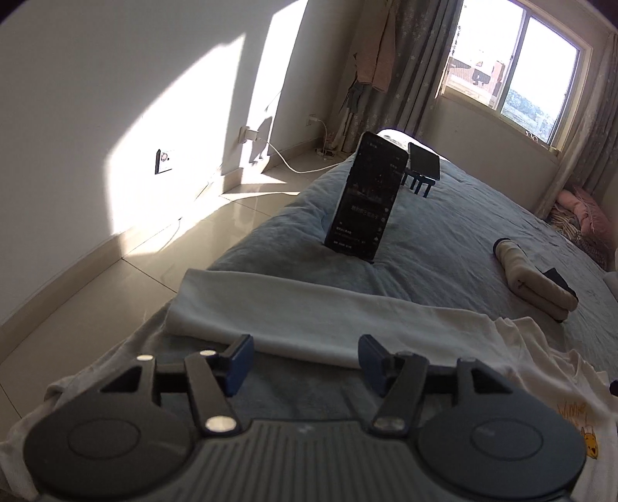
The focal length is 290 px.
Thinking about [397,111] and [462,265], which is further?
[397,111]

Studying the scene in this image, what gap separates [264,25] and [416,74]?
57.76 inches

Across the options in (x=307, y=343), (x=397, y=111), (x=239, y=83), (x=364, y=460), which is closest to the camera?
(x=364, y=460)

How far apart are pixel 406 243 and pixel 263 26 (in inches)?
44.80

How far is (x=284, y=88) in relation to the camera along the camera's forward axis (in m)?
1.383

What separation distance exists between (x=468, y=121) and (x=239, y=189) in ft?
6.516

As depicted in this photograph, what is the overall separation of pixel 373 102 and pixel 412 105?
1.059 ft

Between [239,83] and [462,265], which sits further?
[239,83]

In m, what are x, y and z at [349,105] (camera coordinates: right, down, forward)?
(0.375, -1.379, 2.105)

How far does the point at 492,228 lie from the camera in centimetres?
70.3

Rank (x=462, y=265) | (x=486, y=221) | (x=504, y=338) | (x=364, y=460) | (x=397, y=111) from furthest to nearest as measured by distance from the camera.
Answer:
(x=397, y=111) > (x=486, y=221) > (x=462, y=265) > (x=504, y=338) > (x=364, y=460)

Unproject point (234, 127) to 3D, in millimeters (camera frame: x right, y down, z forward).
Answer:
(-317, -653, 1165)

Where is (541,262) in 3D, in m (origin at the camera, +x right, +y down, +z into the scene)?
(0.725, -0.027, 0.664)

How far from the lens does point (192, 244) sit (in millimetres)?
971

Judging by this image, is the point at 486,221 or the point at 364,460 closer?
the point at 364,460

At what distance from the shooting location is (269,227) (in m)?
0.340

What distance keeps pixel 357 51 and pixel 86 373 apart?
238.7cm

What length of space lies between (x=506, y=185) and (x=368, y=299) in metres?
2.583

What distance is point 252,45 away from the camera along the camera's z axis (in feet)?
2.991

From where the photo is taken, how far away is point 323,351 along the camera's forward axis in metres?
0.208

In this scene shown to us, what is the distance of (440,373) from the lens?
0.281 ft

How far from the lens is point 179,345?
0.187 metres

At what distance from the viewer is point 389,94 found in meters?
1.958
